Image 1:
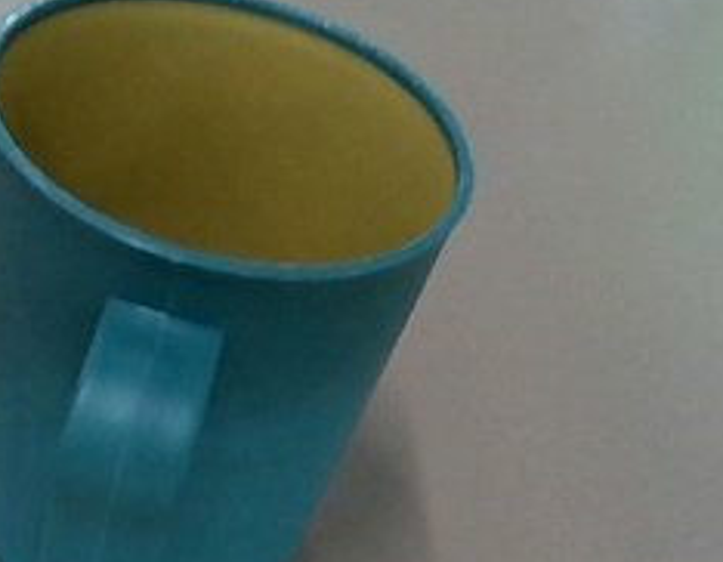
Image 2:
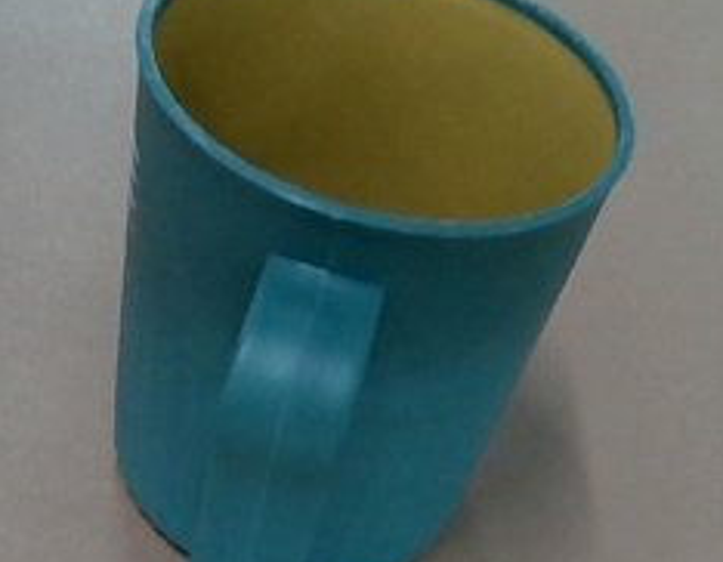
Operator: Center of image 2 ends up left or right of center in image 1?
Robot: left
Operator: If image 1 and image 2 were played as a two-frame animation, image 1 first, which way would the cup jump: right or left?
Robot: right
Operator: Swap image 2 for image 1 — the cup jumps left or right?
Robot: left
